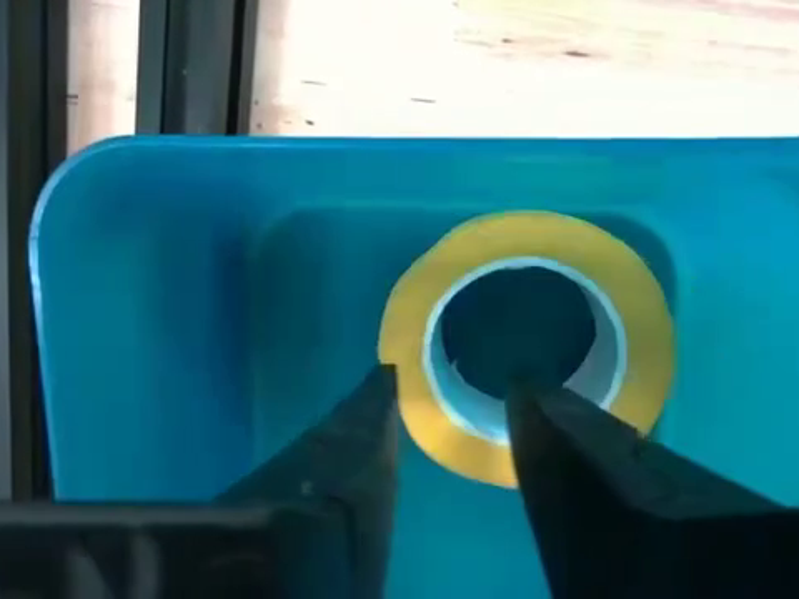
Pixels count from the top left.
Q1. To keep a napkin apart from the blue bin at x=150, y=300, which side of the photo, left or right, should it be placed on?
A1. right

Q2. Is the claim 'the yellow tape roll at x=533, y=250 is not on the right side of the photo' correct?
A2. no

